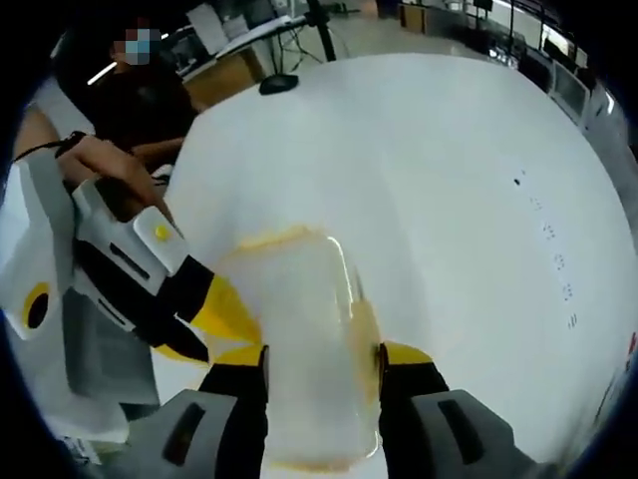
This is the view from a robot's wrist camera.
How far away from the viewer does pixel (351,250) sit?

That's 21.2 centimeters.

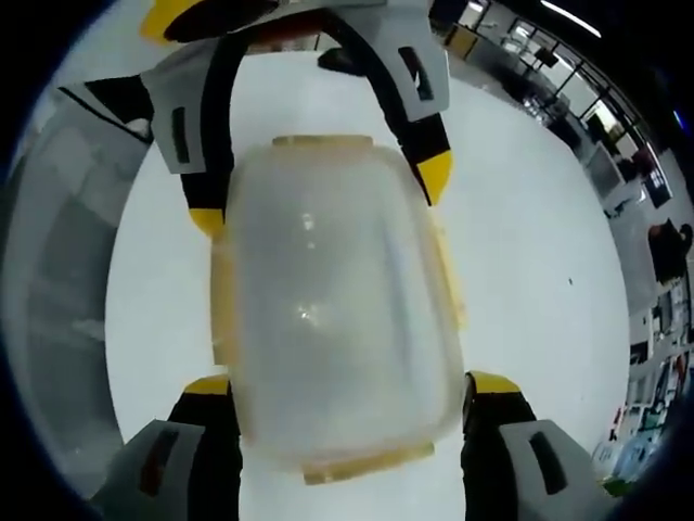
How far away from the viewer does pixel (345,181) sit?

That's 15.8 centimeters.

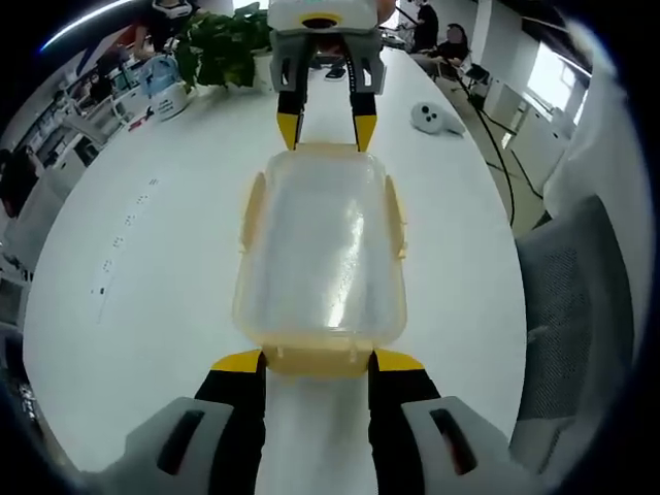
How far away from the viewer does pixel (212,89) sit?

That's 50.7 centimeters.

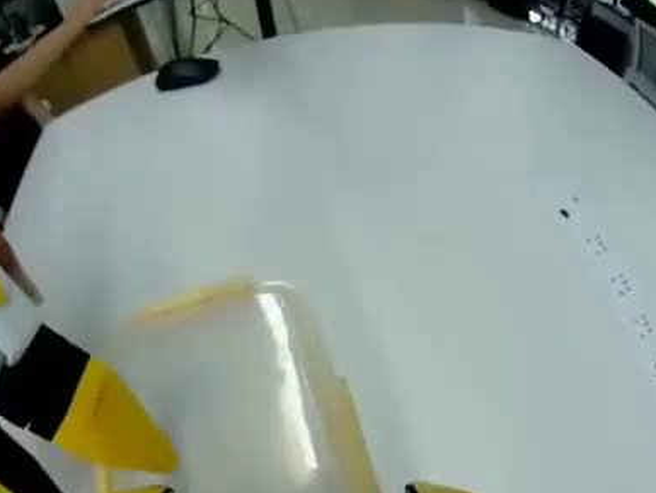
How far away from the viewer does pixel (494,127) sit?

That's 37.2 centimeters.

